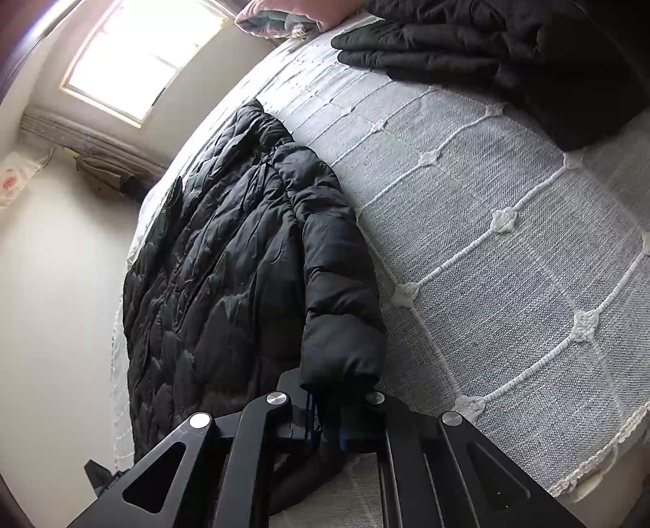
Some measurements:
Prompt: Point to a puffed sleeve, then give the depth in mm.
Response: 341,293, 100mm

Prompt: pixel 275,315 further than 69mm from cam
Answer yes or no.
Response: yes

